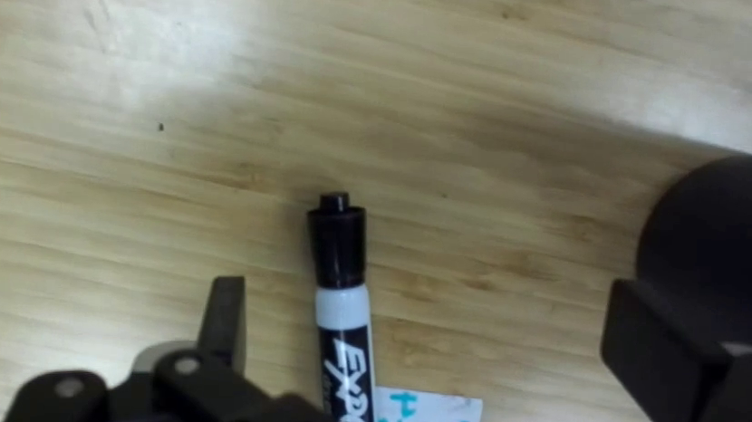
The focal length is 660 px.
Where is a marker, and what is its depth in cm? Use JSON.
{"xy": [335, 218], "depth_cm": 19.2}
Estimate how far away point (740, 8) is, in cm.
20.9
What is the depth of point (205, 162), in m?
0.203
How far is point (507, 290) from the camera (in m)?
0.220
